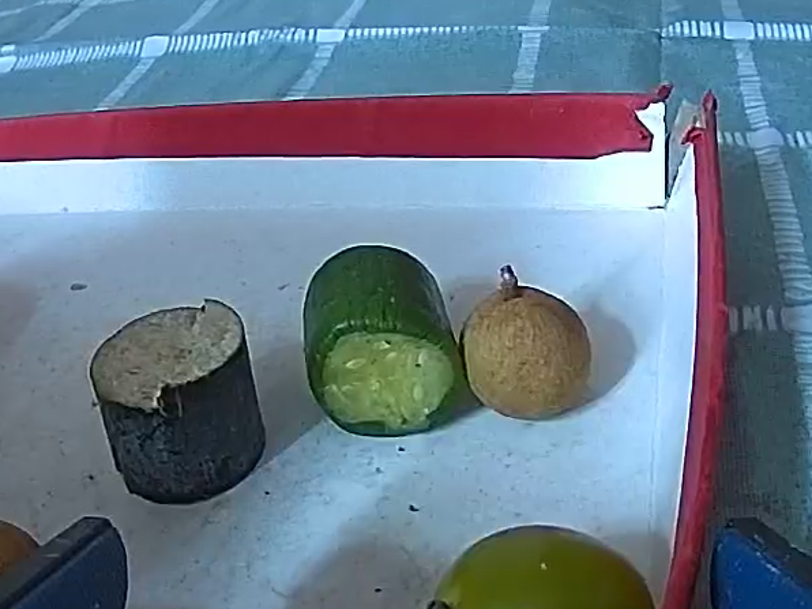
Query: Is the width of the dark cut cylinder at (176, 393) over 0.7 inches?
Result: Yep.
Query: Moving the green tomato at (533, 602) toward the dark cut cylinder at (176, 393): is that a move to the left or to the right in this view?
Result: Left.
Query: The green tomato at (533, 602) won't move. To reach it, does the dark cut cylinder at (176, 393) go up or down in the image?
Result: Down.
